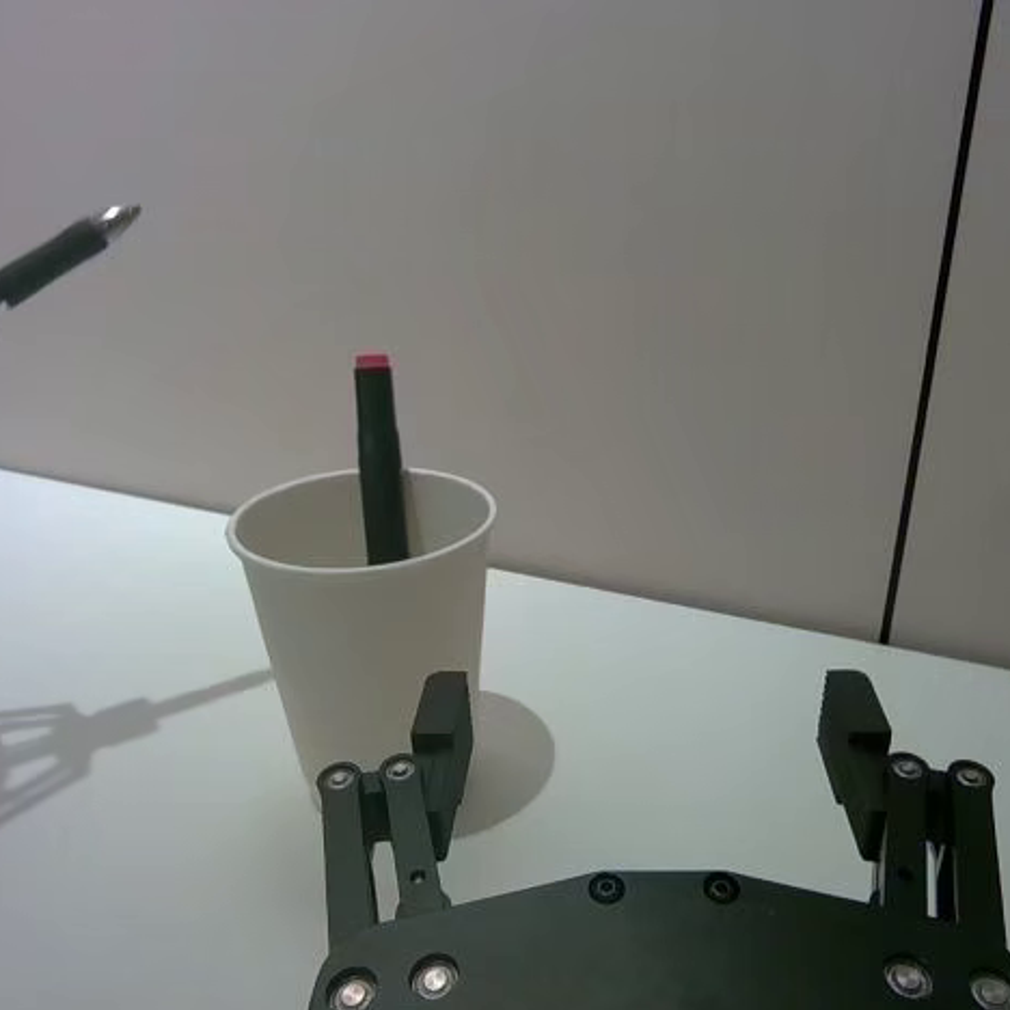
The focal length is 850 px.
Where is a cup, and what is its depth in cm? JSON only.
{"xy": [357, 635], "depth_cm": 26.0}
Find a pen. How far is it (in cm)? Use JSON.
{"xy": [380, 452], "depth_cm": 31.1}
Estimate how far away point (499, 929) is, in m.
0.111
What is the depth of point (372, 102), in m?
0.423
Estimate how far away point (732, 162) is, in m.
0.373
